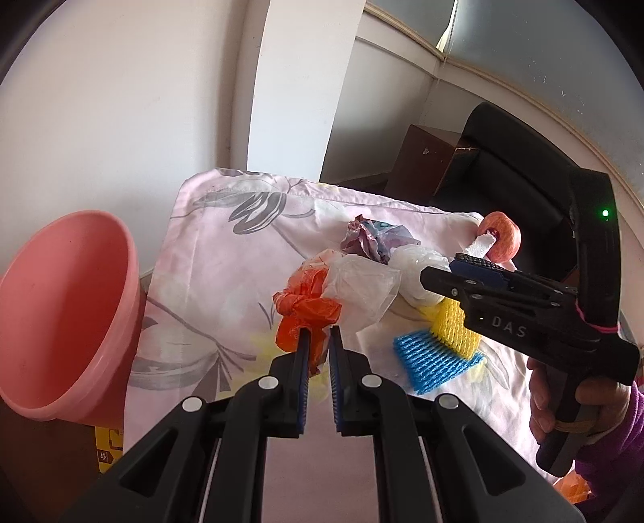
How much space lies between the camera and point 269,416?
0.215ft

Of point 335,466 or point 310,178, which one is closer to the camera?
point 335,466

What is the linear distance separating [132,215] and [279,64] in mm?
516

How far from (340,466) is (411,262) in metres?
0.176

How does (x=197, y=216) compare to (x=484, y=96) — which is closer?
(x=197, y=216)

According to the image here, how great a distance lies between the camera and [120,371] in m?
0.131

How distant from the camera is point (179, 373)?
145mm

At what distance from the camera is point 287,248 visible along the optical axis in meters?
0.257

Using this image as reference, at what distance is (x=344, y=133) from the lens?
1.029m

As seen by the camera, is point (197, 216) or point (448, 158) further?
point (448, 158)

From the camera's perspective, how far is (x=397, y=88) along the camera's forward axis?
98.4 centimetres

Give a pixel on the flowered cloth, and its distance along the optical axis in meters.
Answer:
[209, 250], 0.229 meters

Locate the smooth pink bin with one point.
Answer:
[60,314]

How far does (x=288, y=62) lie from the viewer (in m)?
0.403

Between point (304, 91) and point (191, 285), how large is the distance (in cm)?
55.2

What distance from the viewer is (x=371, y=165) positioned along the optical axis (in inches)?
53.42

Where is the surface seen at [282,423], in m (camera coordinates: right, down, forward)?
(-0.011, 0.045, 0.064)

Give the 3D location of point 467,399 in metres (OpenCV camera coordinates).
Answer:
(0.136, 0.117, 0.178)

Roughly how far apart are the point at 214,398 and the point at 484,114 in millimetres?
1419
